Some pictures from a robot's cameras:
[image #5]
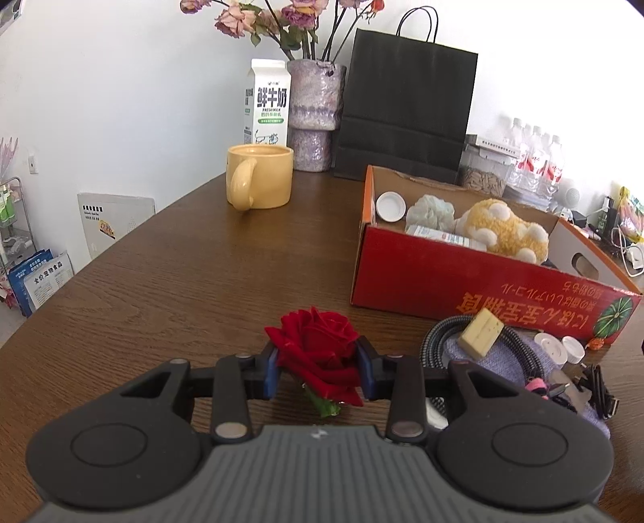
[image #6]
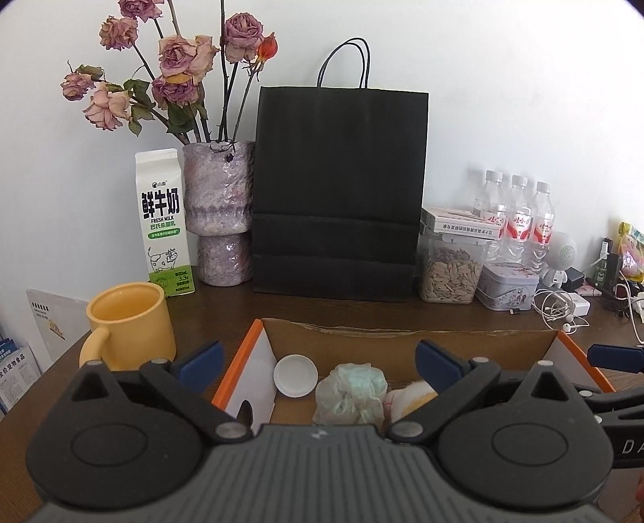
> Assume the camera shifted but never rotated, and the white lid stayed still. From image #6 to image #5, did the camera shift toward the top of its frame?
No
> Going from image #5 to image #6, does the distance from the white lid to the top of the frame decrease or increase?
Increase
